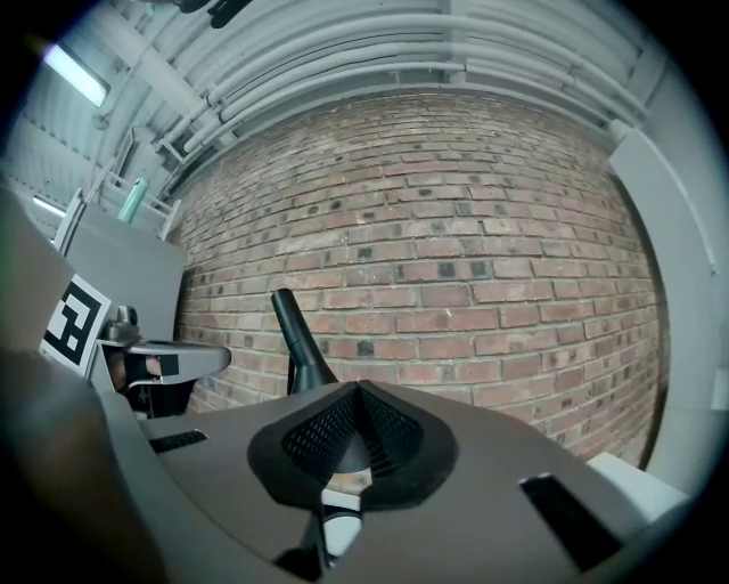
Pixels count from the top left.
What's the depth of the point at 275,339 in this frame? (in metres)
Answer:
~0.444 m
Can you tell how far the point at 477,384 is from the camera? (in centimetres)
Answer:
~32.0 cm
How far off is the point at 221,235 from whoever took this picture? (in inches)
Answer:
~23.7 in
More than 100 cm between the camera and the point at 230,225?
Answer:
no
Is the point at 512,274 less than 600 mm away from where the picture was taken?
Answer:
yes
